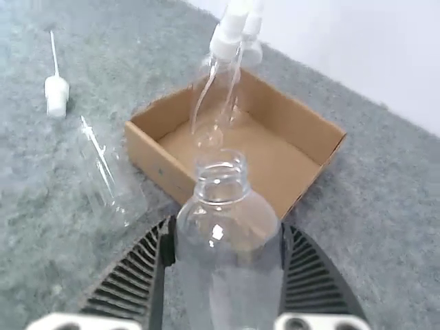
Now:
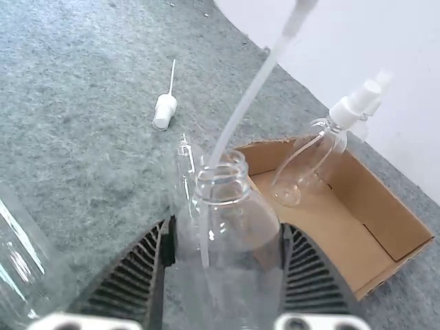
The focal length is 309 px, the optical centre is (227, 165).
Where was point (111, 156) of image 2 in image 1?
[15, 167]
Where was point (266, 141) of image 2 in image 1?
[166, 96]
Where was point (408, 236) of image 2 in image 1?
[326, 141]
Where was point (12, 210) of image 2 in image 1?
out of view
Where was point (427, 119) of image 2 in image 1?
[329, 13]
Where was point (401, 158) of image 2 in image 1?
[317, 59]
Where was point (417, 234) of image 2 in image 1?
[332, 137]
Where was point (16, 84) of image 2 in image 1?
out of view
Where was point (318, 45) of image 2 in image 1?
out of view
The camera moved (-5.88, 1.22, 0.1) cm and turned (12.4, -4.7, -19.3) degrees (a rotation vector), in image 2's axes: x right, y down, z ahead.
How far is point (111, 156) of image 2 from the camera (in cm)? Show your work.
Match in image 1: (15, 167)
Lens distortion: small
Without the rotation = (15, 167) rotated by (-12.4, 4.7, 19.3) degrees = (50, 168)
Disparity in x = 50 − 111 = -61 px
Pixels from centre = 50 − 227 = -177 px
Depth = (focal length × move right − pixels from centre × move ahead) ÷ disparity = (309 × (-5.88) − (-177) × 0.1) ÷ (-61) = (-1816.92 − (-17.7)) ÷ (-61) = -1799.22 ÷ (-61) = 29.5 cm
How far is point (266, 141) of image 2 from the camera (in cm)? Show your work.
Match in image 1: (166, 96)
Lens distortion: small
Without the rotation = (166, 96) rotated by (-12.4, 4.7, 19.3) degrees = (207, 152)
Disparity in x = 207 − 266 = -59 px
Pixels from centre = 207 − 227 = -20 px
Depth = (focal length × move right − pixels from centre × move ahead) ÷ disparity = (309 × (-5.88) − (-20) × 0.1) ÷ (-59) = (-1816.92 − (-2)) ÷ (-59) = -1814.92 ÷ (-59) = 30.8 cm
